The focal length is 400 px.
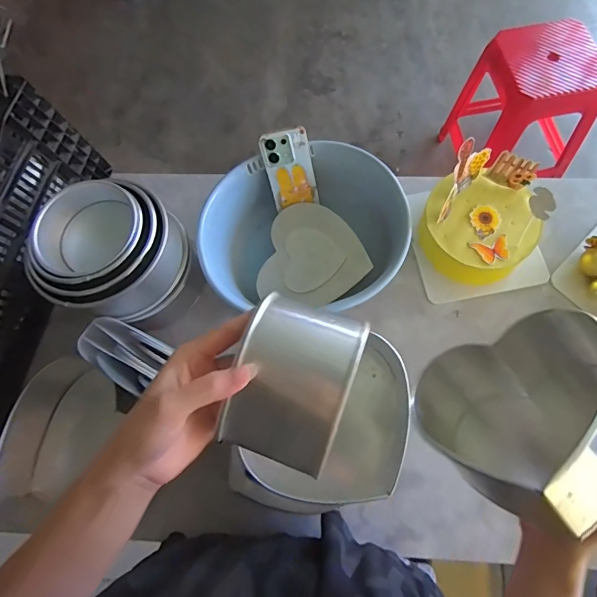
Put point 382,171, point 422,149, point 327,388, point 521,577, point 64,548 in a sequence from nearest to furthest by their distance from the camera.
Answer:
point 327,388
point 64,548
point 521,577
point 382,171
point 422,149

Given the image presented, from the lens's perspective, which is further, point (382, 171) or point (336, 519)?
point (382, 171)

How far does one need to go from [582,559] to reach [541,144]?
160.1 cm

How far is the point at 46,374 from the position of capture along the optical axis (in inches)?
25.21

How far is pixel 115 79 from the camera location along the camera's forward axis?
1692 millimetres

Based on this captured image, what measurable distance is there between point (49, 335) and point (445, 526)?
2.259 feet

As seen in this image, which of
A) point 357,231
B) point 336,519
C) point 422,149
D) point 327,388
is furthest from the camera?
point 422,149

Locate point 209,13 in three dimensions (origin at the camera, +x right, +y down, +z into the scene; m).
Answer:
(-0.411, -1.339, 1.767)

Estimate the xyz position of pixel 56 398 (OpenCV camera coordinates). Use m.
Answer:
(-0.372, 0.148, 0.687)

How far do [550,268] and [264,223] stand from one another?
0.504 meters

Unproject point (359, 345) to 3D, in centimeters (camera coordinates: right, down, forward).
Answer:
(4.3, 3.0, 27.7)

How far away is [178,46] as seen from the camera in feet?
5.805

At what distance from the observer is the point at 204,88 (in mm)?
1725

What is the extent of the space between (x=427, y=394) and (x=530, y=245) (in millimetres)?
330

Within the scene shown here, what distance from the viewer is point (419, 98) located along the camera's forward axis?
1552 millimetres

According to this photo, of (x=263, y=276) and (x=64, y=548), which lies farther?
(x=263, y=276)

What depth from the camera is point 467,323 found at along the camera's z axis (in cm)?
62.4

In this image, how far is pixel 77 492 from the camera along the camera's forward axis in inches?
11.50

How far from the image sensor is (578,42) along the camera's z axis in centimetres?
92.9

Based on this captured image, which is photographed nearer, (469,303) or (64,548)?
(64,548)

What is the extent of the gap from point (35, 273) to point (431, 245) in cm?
59.0

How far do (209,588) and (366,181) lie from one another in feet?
1.727

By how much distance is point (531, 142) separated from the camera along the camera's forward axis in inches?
57.79
